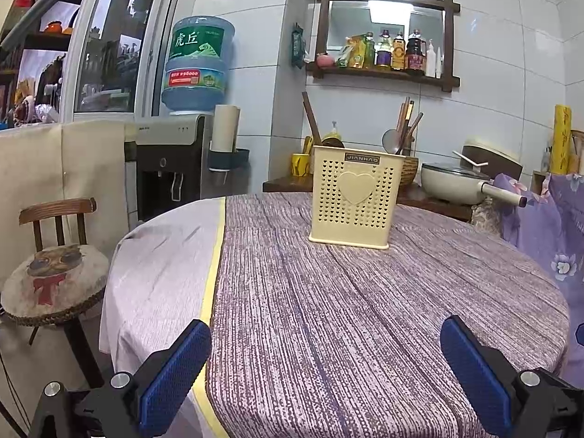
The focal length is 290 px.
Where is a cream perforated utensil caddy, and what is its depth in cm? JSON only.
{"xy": [354, 189], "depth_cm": 43.5}
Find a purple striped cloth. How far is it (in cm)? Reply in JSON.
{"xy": [331, 382], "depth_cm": 18.7}
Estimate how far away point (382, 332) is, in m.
0.251
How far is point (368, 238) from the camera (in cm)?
46.1
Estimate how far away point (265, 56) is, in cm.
97.0
